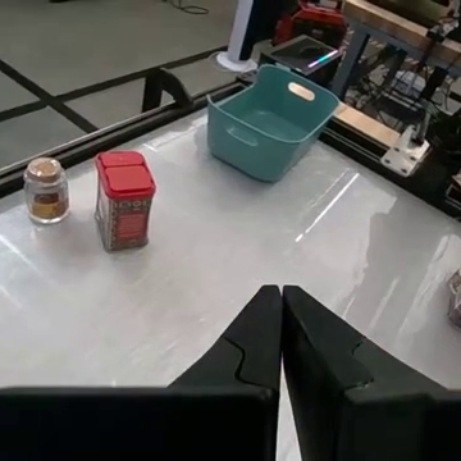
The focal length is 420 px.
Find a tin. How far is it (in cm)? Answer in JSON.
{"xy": [124, 199], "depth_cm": 38.4}
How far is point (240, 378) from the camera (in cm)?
6.0
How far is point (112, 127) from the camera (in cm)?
56.0
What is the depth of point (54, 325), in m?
0.359
